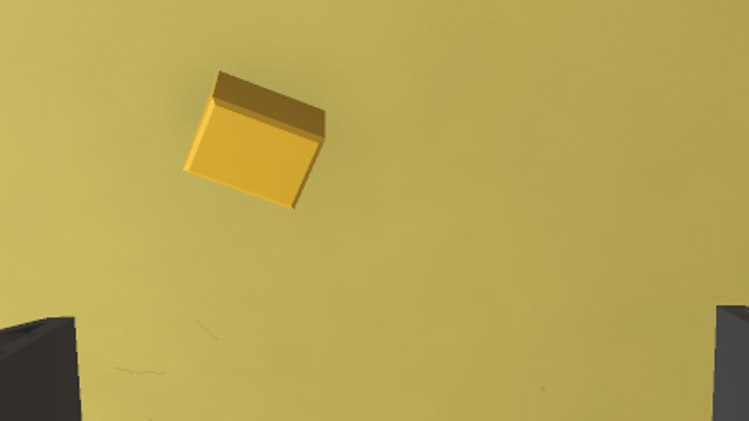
How do I reposition the tool tip sideways and up or down so it's aimed at the spot at pixel (497, 18)?
1. right by 2.9 centimeters, then up by 2.9 centimeters
2. left by 2.9 centimeters, then down by 2.9 centimeters
3. right by 2.9 centimeters, then down by 2.9 centimeters
4. left by 2.9 centimeters, then up by 2.9 centimeters
1
The block, left of the hand or right of it?
1. right
2. left
2
Guess how far the block is from the lens.
1. 27.0 centimeters
2. 15.9 centimeters
3. 5.5 centimeters
4. 9.3 centimeters
1
